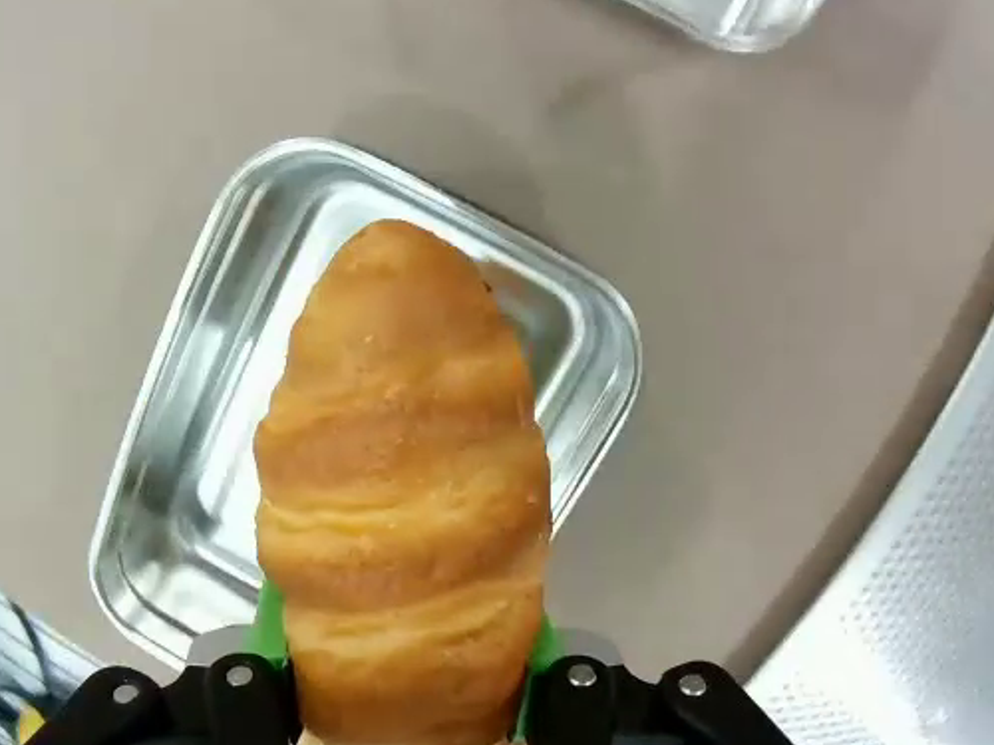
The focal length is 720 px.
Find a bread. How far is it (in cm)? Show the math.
Location: (404, 521)
Edge pixels: (259, 529), (549, 522)
Apparent size = sqrt((549 - 259)^2 + (529 - 522)^2) = 290 px
Real size: about 4.4 cm
Depth = focal length * real size / apparent size = 720 * 4.4 / 290 = 10.9 cm
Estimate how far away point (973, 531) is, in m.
0.233
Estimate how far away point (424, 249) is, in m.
0.107
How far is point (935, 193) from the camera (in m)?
0.207
